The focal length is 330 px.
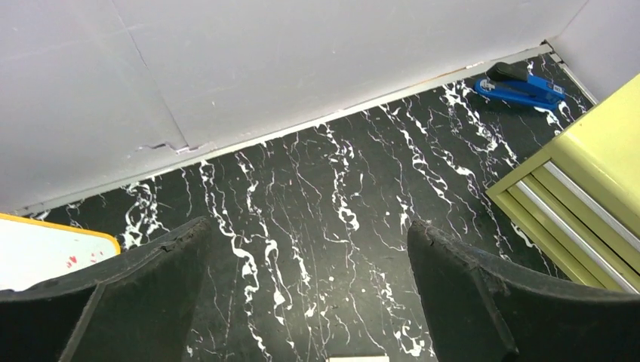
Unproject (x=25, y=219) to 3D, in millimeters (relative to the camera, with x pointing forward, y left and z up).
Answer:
(380, 341, -41)

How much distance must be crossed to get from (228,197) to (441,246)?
1.476ft

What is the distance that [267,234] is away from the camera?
0.500 metres

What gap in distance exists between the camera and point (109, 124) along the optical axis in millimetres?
443

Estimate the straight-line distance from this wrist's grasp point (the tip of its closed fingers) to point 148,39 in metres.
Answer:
0.335

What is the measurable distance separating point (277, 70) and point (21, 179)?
1.326 ft

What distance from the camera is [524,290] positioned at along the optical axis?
68 millimetres

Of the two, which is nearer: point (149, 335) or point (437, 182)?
point (149, 335)

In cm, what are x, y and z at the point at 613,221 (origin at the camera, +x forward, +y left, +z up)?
(38.3, -35.6, -4.4)

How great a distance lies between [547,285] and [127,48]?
0.429 m

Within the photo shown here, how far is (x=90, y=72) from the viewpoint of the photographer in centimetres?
37.0

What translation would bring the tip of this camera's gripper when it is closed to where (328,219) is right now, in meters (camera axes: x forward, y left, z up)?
(0.364, -0.025, -0.037)

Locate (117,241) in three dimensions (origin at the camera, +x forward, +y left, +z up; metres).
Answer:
(0.486, 0.296, -0.087)

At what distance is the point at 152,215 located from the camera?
506 mm

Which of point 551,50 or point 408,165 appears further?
point 551,50

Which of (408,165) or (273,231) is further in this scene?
(408,165)

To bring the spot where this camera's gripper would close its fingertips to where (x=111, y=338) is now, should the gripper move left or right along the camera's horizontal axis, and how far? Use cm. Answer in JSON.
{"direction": "left", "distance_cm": 4.6}

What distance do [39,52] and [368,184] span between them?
1.470 feet

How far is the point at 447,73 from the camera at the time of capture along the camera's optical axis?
64.1 centimetres

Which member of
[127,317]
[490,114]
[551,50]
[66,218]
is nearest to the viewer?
[127,317]

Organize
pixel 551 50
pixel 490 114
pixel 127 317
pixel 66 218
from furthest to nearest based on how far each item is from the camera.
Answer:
pixel 551 50 > pixel 490 114 > pixel 66 218 > pixel 127 317

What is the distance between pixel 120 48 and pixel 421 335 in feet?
1.710

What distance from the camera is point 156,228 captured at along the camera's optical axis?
498mm

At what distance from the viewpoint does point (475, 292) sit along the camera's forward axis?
87mm

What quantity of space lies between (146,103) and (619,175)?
57.8 cm

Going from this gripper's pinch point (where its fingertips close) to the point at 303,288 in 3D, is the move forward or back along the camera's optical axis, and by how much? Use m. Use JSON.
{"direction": "forward", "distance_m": 0.320}

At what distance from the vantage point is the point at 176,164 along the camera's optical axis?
1.779 feet
